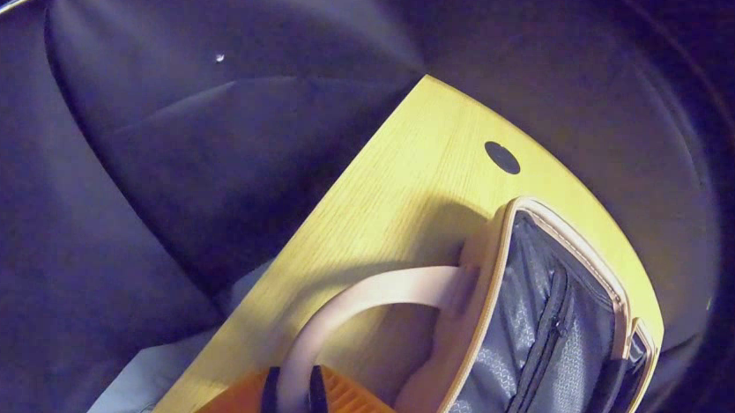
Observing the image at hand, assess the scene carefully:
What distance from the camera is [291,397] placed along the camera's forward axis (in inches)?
3.83

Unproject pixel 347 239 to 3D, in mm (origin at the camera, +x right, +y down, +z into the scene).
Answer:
(-14, 27, 204)

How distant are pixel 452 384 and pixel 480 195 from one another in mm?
208

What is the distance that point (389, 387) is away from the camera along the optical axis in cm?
14.6

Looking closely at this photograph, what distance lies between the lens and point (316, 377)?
0.358 ft

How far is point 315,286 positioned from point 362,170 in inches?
4.82

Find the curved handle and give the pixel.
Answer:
(367, 298)

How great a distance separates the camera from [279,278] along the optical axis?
172 millimetres

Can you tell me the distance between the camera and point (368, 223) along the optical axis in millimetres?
217

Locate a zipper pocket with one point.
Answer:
[539, 354]

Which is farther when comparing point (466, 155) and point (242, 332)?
point (466, 155)

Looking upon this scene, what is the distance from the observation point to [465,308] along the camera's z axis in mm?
147

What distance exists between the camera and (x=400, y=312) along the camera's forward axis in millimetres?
178

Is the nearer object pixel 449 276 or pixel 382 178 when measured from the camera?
pixel 449 276

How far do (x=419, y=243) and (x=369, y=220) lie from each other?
0.144 feet

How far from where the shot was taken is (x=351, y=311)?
0.440 feet

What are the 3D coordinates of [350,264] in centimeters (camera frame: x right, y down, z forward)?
(-1.1, 4.6, 19.4)

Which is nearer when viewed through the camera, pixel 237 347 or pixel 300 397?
pixel 300 397

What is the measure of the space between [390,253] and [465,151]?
0.580 feet
